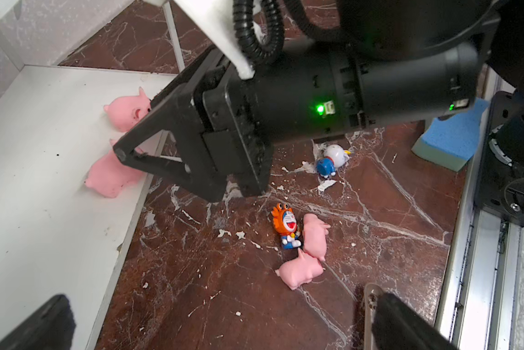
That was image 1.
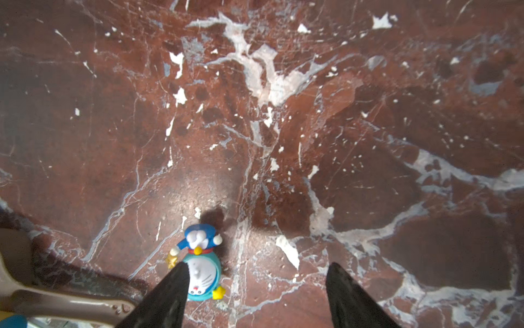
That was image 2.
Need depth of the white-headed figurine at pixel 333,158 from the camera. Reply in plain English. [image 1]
The range from the camera to the white-headed figurine at pixel 333,158 is 0.418 m.

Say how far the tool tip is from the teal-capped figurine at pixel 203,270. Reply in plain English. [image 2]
From the end effector fingertips to the teal-capped figurine at pixel 203,270 it is 0.044 m.

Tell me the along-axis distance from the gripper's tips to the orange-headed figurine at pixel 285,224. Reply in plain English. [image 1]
The along-axis distance from the fingertips to the orange-headed figurine at pixel 285,224 works out to 0.224 m.

